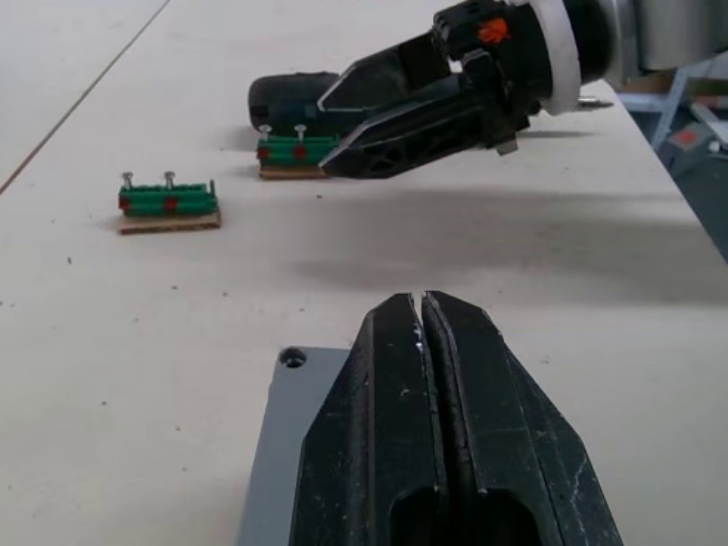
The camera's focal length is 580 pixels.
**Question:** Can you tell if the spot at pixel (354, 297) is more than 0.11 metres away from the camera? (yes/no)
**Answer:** Yes.

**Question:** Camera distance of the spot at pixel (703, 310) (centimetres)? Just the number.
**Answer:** 26.0

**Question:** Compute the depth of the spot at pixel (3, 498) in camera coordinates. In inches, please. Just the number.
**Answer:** 7.2

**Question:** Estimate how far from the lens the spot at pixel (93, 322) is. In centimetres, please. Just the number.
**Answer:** 24.1

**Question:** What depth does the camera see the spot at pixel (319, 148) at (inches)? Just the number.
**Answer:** 12.6

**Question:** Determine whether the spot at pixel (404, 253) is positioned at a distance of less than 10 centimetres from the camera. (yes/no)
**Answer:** No.

